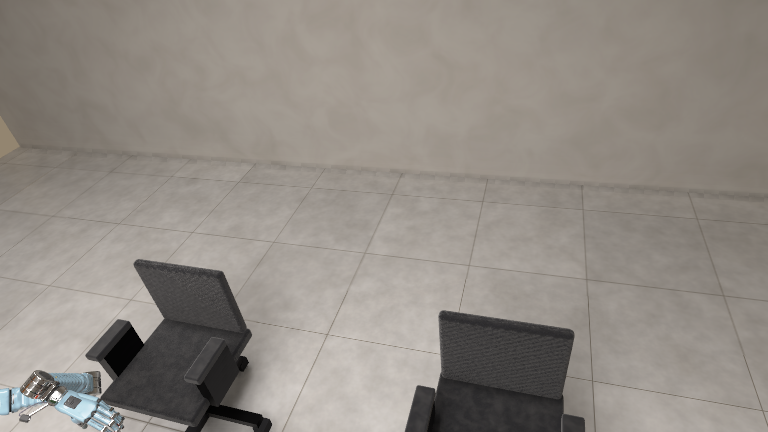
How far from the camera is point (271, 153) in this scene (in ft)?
15.965

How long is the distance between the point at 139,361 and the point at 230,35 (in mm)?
2903

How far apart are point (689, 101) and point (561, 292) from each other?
1.710 metres

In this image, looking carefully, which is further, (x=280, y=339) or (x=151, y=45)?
(x=151, y=45)

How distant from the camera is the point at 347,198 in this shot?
431.8 centimetres

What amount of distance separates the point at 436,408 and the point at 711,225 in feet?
9.051

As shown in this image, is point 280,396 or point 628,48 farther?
point 628,48

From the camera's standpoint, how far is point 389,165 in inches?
178.86

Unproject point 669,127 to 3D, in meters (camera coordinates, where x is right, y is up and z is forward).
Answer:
(2.158, 0.669, 3.600)

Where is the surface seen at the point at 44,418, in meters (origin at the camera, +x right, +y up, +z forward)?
(-2.017, -1.203, 2.831)

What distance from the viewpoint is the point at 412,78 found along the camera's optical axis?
394.0 cm

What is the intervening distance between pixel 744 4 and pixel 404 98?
237.9 centimetres

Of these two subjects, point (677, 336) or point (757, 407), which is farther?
point (677, 336)

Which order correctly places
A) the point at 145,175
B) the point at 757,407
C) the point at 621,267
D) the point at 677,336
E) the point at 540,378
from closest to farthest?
the point at 540,378 < the point at 757,407 < the point at 677,336 < the point at 621,267 < the point at 145,175

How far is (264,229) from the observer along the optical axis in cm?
408.0

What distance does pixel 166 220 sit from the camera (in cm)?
434.5

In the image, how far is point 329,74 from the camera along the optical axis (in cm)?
413.3

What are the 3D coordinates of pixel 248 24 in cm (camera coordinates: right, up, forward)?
(-115.5, 163.2, 405.9)

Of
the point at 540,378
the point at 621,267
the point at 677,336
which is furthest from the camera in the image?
the point at 621,267

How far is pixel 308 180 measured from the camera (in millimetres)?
4633

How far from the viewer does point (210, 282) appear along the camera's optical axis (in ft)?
7.518

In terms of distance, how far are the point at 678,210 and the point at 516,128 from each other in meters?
1.396

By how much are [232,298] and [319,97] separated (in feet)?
8.014
